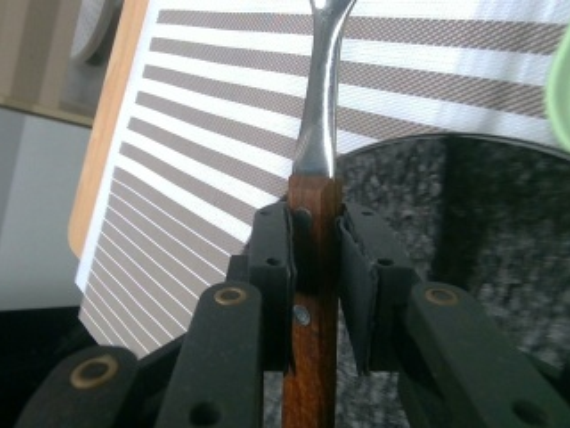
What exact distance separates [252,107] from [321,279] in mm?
170

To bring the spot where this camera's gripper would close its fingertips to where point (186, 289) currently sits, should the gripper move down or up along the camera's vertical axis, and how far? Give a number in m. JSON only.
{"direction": "down", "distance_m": 0.044}

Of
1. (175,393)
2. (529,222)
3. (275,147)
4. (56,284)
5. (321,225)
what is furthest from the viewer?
(56,284)

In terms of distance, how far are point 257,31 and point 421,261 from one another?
0.174 metres

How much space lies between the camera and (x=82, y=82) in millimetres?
1715

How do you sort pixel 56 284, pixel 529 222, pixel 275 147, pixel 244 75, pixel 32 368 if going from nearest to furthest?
pixel 529 222, pixel 275 147, pixel 244 75, pixel 32 368, pixel 56 284

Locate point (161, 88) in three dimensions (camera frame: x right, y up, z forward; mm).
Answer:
(-99, 100, 304)

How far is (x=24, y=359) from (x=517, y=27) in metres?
1.380

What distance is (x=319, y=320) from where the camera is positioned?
0.300 ft

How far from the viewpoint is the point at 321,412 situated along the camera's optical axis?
0.095 m

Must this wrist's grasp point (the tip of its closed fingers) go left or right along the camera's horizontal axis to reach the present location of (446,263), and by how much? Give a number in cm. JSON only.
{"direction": "right", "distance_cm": 5.5}

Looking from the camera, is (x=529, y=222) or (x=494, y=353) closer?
(x=494, y=353)

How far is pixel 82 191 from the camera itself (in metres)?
0.424

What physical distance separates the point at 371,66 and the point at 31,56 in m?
1.309

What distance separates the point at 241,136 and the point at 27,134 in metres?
1.222

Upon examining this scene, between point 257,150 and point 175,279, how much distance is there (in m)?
0.112

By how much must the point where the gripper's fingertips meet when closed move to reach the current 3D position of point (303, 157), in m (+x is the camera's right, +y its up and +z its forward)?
(-0.002, 0.021, -0.020)

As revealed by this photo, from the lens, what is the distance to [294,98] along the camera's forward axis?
0.714 feet

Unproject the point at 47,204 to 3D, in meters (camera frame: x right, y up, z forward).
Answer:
(-0.788, 0.033, 1.254)

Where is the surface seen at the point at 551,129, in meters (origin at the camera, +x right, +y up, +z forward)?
(0.096, 0.030, 0.141)

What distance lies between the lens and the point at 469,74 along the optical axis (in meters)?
0.160

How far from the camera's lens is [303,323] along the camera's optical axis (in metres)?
0.093

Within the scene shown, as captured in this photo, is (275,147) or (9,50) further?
(9,50)

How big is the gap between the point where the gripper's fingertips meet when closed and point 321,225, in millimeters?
24

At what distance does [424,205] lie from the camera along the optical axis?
151 millimetres

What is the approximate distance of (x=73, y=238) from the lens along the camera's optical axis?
0.429 metres

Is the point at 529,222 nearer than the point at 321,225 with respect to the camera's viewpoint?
No
